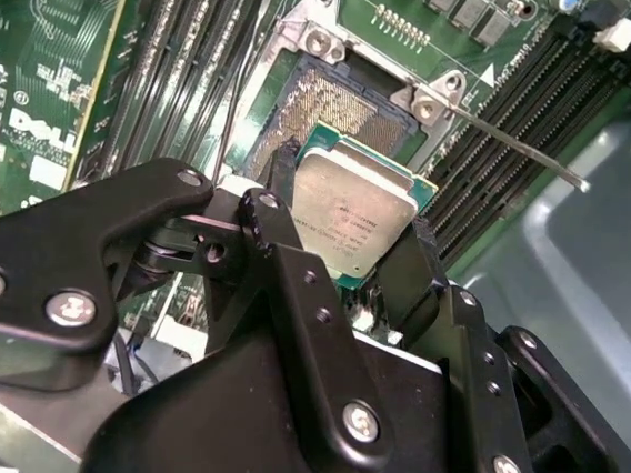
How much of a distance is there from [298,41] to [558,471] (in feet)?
0.473

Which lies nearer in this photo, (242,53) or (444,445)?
(444,445)

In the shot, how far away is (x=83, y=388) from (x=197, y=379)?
0.016 meters

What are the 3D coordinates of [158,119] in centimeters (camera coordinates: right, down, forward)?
(-6.0, -4.5, 16.8)

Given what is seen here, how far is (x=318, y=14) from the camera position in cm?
14.8

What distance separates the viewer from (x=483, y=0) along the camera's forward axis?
0.141 metres

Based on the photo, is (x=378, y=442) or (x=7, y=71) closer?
(x=378, y=442)

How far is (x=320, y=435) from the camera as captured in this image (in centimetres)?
5.9

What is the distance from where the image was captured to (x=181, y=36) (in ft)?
0.497

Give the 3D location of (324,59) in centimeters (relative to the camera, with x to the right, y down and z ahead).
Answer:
(0.3, -6.3, 15.6)

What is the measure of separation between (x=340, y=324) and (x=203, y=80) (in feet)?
0.388

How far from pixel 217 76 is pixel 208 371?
0.124m

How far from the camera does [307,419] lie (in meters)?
0.063

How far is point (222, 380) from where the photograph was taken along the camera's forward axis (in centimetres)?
6.6

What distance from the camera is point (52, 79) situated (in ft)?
0.530

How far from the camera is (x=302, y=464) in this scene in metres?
0.060

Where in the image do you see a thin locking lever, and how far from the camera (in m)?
(517, 146), 0.124 m

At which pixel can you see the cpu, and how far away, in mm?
(352, 210), 145 mm
